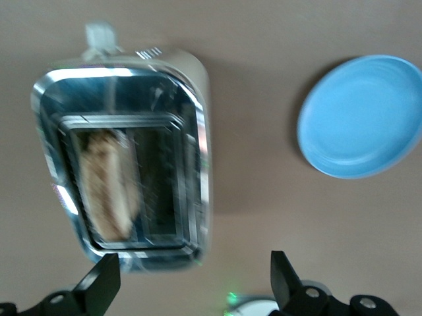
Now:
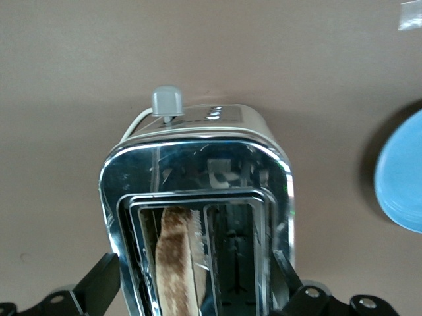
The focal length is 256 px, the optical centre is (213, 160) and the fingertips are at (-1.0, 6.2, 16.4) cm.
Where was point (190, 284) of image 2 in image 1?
[115, 191]
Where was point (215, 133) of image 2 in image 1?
[136, 63]
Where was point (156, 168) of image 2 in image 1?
[84, 92]
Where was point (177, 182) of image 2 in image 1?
[104, 106]
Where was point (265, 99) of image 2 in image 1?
[208, 47]
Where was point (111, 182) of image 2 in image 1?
[44, 104]
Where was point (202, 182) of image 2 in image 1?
[125, 107]
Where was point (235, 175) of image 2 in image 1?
[154, 102]
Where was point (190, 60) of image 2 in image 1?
[135, 2]
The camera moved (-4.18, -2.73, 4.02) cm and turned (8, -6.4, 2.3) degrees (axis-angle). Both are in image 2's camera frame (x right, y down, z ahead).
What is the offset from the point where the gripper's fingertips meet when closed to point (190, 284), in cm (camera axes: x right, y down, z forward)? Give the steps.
In image 1: (115, 191)
Lens distortion: small
Corrected for the turn = (115, 191) rotated by (-8, 6.4, -2.3) degrees = (146, 230)
Disparity in y = 230 − 284 = -54 px
Pixels from centre = 230 − 160 = 70 px
Depth = (focal length × move down − pixels from centre × move ahead) ÷ disparity = (256 × (-2.73) − 70 × 4.02) ÷ (-54) = (-698.88 − 281.4) ÷ (-54) = -980.28 ÷ (-54) = 18.2 cm
Right of the camera = (x − centre x) × depth ÷ focal length = (190 − 213) × 18.2 ÷ 256 = -1.6 cm
Down from the camera = (y − centre y) × depth ÷ focal length = (284 − 160) × 18.2 ÷ 256 = 8.8 cm
From the fingertips = (right, down, depth) − fingertips = (-1.6, 8.8, 18.2) − (-1.0, 6.2, 16.4) = (-0.6, 2.6, 1.8) cm
Would the fingertips close on that exact spot? no
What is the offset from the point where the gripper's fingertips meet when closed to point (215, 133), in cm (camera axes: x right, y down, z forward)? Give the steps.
In image 1: (136, 63)
Lens distortion: small
Corrected for the turn = (136, 63) rotated by (-8, 6.4, -2.3) degrees = (166, 106)
Disparity in x = 166 − 215 = -49 px
Pixels from centre = 166 − 213 = -47 px
Depth = (focal length × move right − pixels from centre × move ahead) ÷ disparity = (256 × (-4.18) − (-47) × 4.02) ÷ (-49) = (-1070.08 − (-188.94)) ÷ (-49) = -881.14 ÷ (-49) = 18.0 cm
Right of the camera = (x − centre x) × depth ÷ focal length = (215 − 213) × 18.0 ÷ 256 = 0.1 cm
Down from the camera = (y − centre y) × depth ÷ focal length = (133 − 160) × 18.0 ÷ 256 = -1.9 cm
From the fingertips = (right, down, depth) − fingertips = (0.1, -1.9, 18.0) − (-1.0, 6.2, 16.4) = (1.1, -8.1, 1.6) cm
Would the fingertips close on that exact spot? no
